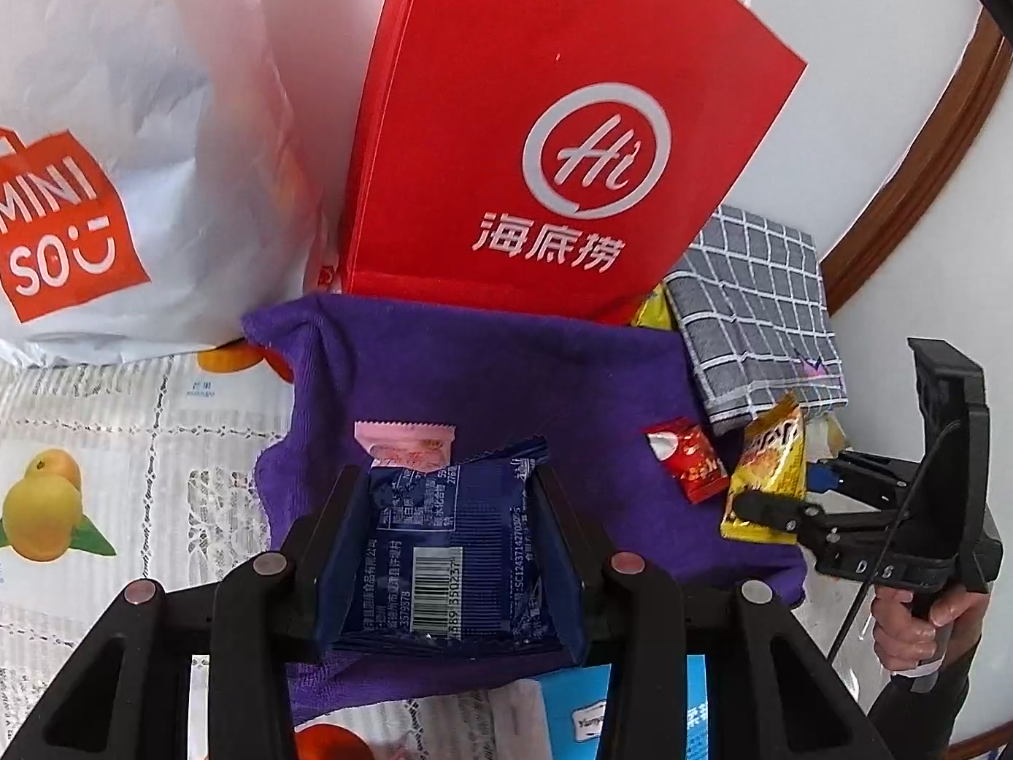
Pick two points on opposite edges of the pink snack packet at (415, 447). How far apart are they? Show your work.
Actual span ≈ 4.6 cm
Opposite edges: (360, 444), (450, 449)
Span in the image = √((450 − 360)² + (449 − 444)²) = 90 px
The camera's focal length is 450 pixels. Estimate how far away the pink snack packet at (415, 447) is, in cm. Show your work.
Depth = focal length × actual span / span in the image = 450 × 4.6 / 90 = 23.0 cm
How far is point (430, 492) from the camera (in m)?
0.113
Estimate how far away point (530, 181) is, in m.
0.214
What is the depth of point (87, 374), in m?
0.209
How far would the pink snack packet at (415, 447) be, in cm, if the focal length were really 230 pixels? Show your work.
Depth = focal length × actual span / span in the image = 230 × 4.6 / 90 = 11.8 cm
